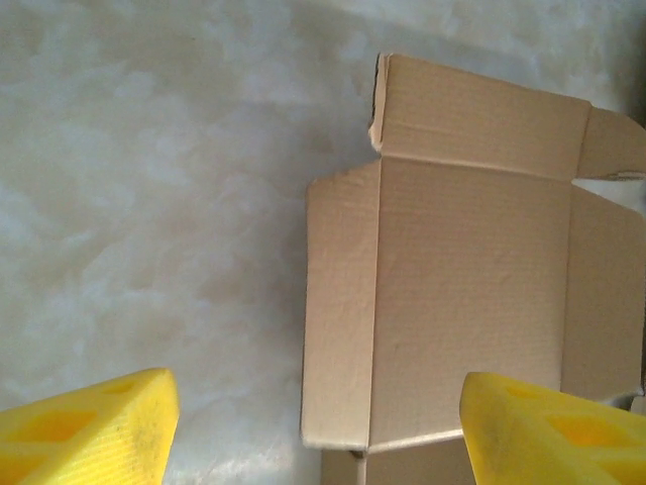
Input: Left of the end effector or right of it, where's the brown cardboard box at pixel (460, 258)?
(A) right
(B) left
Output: A
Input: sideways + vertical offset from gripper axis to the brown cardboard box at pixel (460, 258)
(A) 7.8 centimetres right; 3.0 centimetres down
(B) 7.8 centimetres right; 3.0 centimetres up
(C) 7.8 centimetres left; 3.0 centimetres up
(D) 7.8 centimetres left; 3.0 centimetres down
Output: A
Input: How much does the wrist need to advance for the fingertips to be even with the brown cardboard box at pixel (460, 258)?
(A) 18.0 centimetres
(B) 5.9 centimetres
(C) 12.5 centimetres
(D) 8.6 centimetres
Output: C
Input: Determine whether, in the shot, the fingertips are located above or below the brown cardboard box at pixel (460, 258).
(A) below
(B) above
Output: A
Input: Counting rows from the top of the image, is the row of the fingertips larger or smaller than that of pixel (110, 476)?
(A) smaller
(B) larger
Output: A
